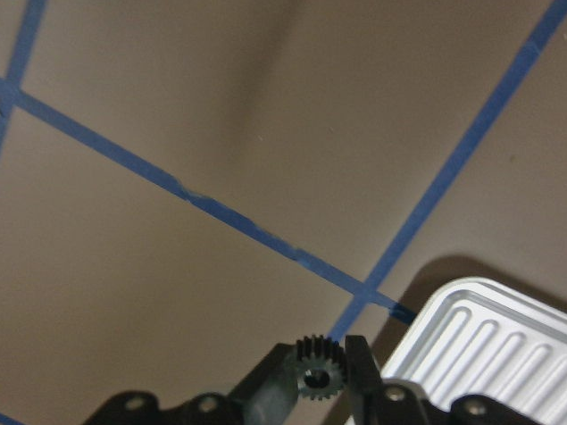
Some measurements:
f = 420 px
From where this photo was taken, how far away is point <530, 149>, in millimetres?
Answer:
229
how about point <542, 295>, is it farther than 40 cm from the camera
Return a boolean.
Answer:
false
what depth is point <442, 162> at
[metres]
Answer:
0.234
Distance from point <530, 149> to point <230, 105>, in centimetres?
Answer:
16.8
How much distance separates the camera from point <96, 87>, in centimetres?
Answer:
23.4
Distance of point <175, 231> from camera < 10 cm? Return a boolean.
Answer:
false
